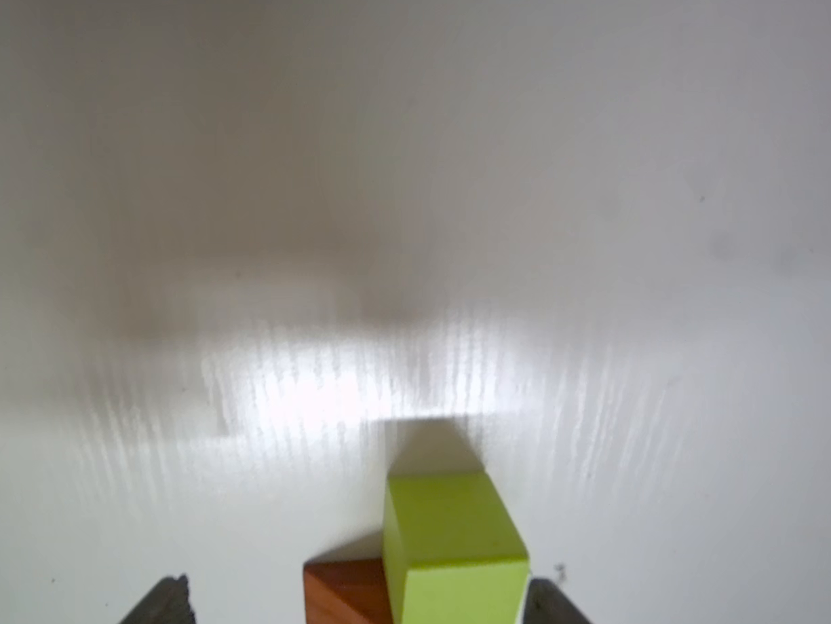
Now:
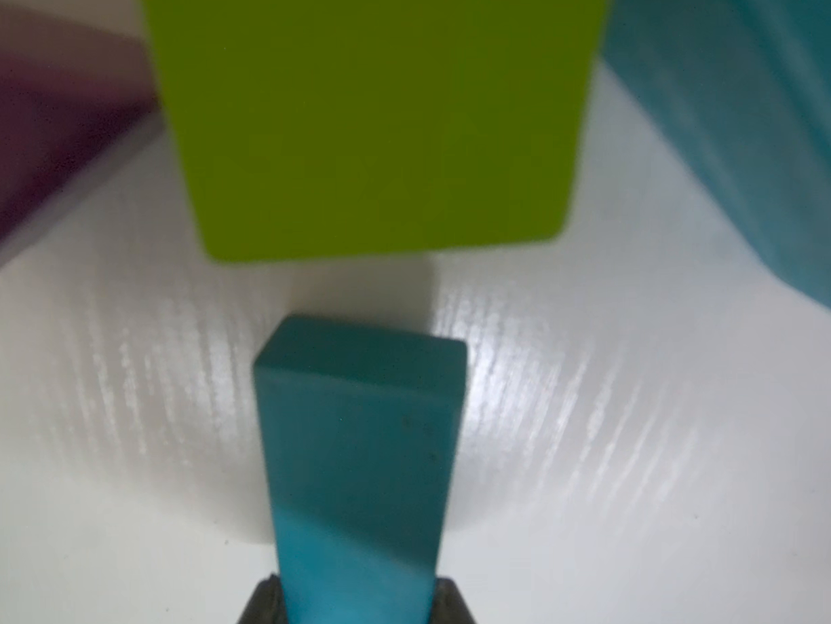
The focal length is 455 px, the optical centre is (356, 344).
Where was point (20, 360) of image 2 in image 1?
[35, 22]
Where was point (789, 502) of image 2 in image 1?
[795, 168]
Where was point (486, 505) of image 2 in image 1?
[496, 201]
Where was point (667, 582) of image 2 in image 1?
[695, 306]
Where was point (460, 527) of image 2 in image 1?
[475, 238]
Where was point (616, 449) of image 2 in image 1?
[613, 106]
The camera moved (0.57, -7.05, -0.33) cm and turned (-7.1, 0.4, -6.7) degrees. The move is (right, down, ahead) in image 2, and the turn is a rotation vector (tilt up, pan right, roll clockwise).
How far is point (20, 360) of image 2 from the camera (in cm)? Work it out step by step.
Same point in image 1: (35, 22)
Lens distortion: small, but non-square pixels can throw off triangulation
Depth by eye ≈ 7.5 cm
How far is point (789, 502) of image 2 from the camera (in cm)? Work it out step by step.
Same point in image 1: (795, 168)
Lens distortion: small, but non-square pixels can throw off triangulation
Depth by eye ≈ 10.1 cm
